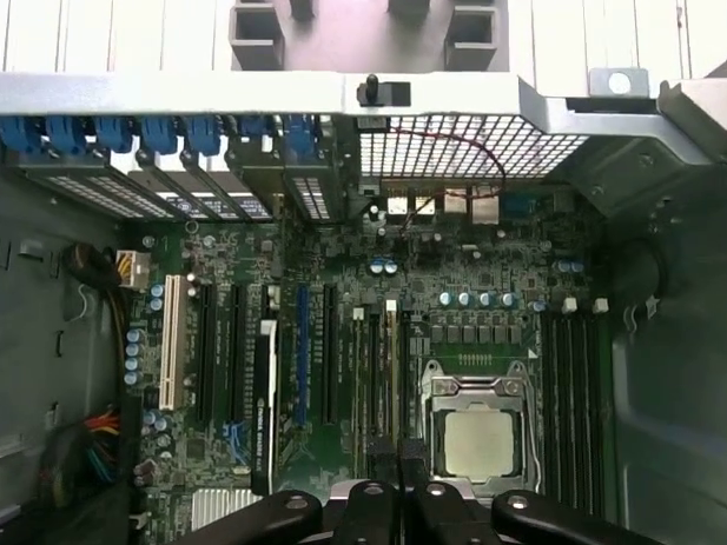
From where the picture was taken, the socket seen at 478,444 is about 293 mm away.
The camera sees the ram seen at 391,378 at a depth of 304 mm.
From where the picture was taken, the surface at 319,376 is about 306 mm away.
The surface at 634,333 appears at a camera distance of 286 mm.
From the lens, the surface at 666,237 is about 254 mm away.
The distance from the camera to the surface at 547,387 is 303 mm.
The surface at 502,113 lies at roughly 170 mm from the camera.
